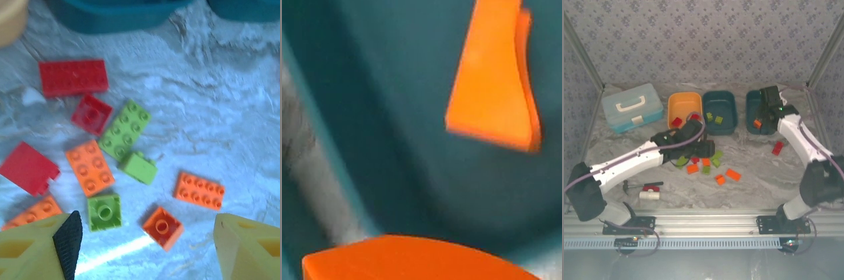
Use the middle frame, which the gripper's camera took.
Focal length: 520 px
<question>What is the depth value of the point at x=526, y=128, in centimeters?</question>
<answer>22 centimeters</answer>
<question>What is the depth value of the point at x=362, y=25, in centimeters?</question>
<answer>28 centimeters</answer>
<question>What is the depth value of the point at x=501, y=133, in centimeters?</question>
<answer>22 centimeters</answer>
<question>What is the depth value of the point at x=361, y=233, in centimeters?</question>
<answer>28 centimeters</answer>
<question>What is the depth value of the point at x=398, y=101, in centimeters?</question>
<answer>27 centimeters</answer>
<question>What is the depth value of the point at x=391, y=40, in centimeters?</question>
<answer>28 centimeters</answer>
